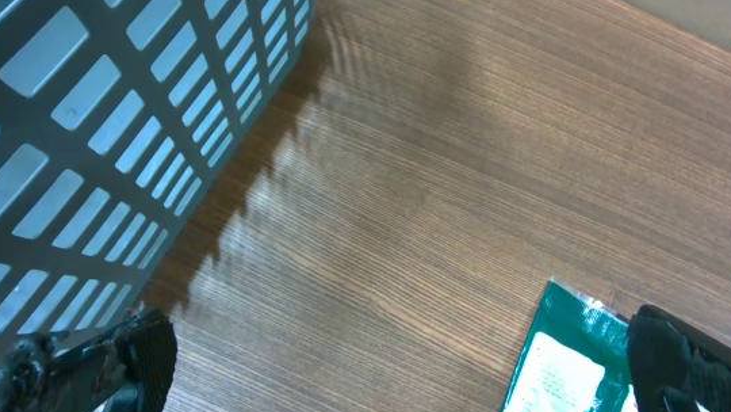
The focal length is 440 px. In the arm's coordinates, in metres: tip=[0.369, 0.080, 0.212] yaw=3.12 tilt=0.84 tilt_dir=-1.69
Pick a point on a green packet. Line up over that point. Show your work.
Green packet: at (570, 385)
Going straight down, the gripper lands at: (366, 344)
Offset right in the picture ≈ 0.141 m
Offset up in the picture ≈ -0.025 m
Picture right, in the arm's axes = (cos(yaw), sin(yaw)) = (cos(3.12), sin(3.12)) = (-1.000, 0.022)
Picture up, in the arm's axes = (-sin(yaw), cos(yaw)) = (-0.022, -1.000)
Move = offset right × picture right + offset up × picture up = 0.141 × (-1.000, 0.022) + (-0.025) × (-0.022, -1.000) = (-0.140, 0.028) m
Target = tip + move = (0.369, 0.080) + (-0.140, 0.028) = (0.229, 0.108) m
Distance to move = √((-0.140)² + 0.028²) = 0.143 m
Already lined up (within 0.02 m)? 0.143 ≥ 0.02, so no
